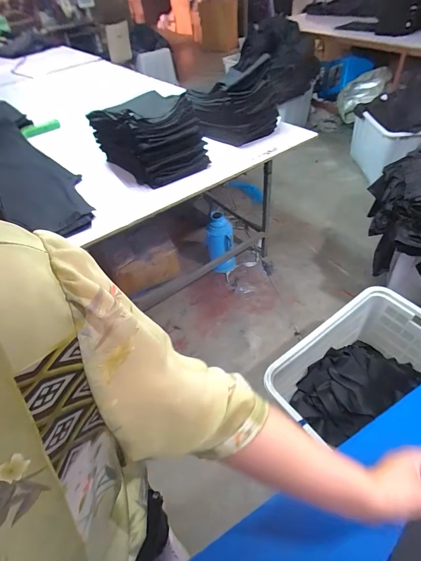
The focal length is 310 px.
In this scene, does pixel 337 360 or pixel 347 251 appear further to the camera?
pixel 347 251

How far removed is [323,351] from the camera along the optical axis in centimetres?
124.9

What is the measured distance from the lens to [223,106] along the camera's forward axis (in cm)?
119.4

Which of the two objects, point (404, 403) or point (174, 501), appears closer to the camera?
point (404, 403)

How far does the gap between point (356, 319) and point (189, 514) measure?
3.298 feet

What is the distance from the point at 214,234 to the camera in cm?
172.8

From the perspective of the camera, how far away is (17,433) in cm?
16.7

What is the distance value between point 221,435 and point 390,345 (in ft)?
4.17

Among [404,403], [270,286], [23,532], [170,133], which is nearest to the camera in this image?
[23,532]

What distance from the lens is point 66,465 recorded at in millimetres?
193

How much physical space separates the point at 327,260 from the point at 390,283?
16.11 inches

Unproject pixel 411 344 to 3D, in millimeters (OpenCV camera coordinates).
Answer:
(828, 266, 1275)

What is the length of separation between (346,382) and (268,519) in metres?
0.95

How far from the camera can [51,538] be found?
192 mm

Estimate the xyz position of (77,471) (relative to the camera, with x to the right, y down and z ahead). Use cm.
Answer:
(-8.7, 12.5, 20.3)

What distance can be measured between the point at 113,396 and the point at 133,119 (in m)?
0.98

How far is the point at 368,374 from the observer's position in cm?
128.3

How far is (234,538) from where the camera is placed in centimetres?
46.6

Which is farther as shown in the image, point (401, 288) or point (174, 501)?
point (401, 288)

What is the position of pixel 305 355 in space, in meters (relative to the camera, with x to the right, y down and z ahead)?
(0.358, 0.284, 1.171)

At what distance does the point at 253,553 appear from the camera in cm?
45.2

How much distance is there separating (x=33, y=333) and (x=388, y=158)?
2574 mm

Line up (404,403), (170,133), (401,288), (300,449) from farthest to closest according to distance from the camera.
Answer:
(401,288) > (170,133) > (404,403) > (300,449)
